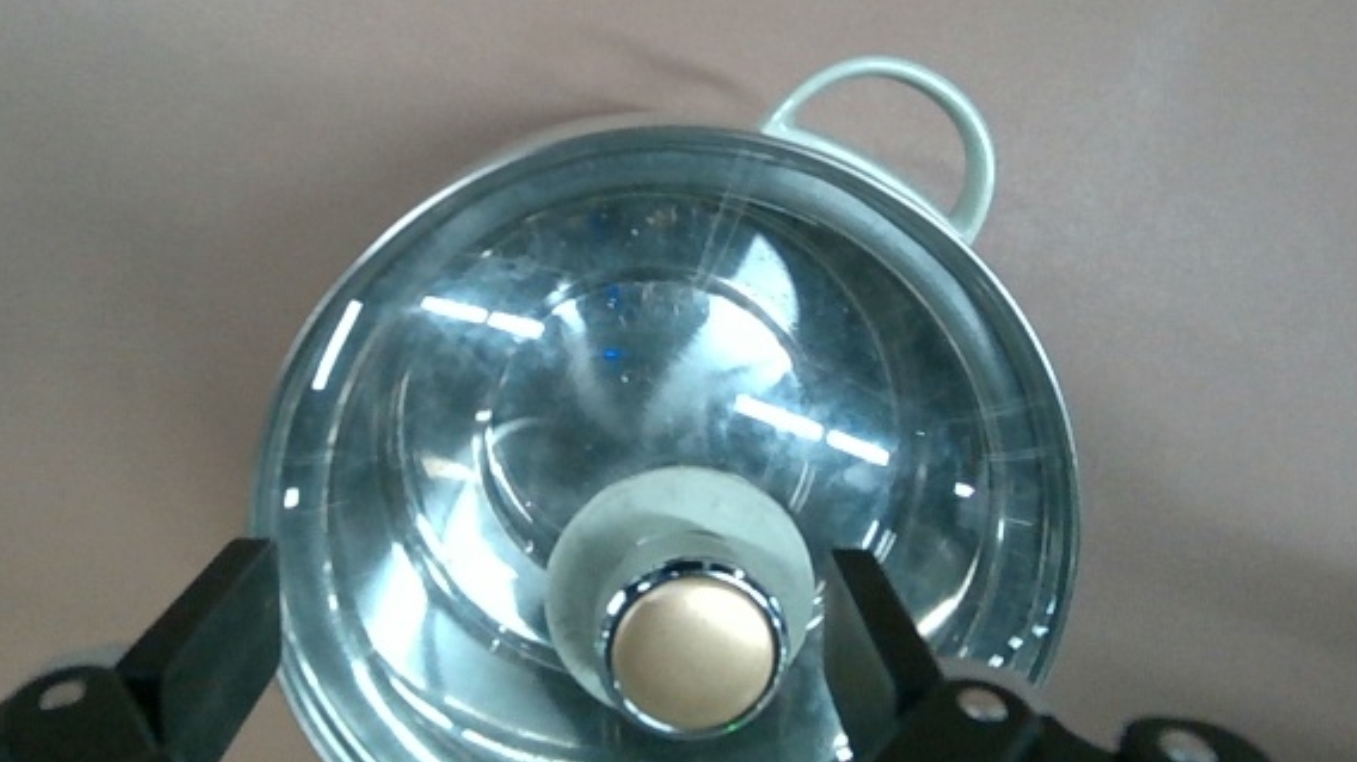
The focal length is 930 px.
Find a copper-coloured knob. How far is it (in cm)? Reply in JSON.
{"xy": [696, 650], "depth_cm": 20.9}
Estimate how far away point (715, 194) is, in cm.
27.2
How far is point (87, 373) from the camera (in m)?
0.392
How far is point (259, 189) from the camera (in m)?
0.385
